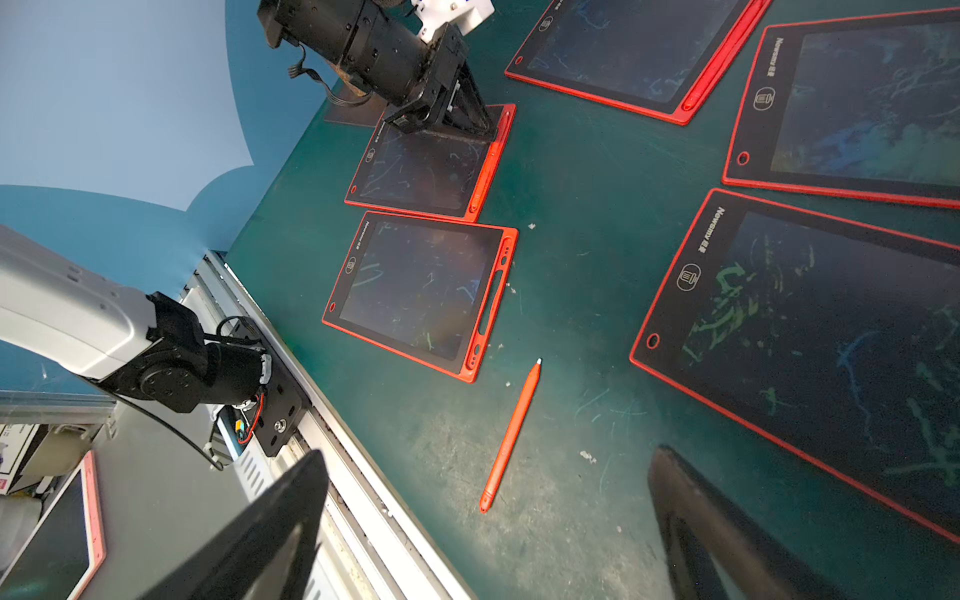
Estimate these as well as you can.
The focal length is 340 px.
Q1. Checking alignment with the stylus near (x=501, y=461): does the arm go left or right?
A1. right

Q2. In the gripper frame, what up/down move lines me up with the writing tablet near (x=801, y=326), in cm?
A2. down by 3.5

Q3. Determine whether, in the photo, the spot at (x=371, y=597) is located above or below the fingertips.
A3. below

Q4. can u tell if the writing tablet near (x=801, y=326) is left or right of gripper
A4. right

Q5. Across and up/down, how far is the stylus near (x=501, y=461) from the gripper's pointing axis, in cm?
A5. right by 1.6; down by 15.4

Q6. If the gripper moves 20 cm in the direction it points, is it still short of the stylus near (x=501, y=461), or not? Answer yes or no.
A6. no

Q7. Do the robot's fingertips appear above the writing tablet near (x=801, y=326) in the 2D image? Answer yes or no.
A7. no

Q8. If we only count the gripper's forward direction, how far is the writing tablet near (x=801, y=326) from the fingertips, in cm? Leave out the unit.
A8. 12.2

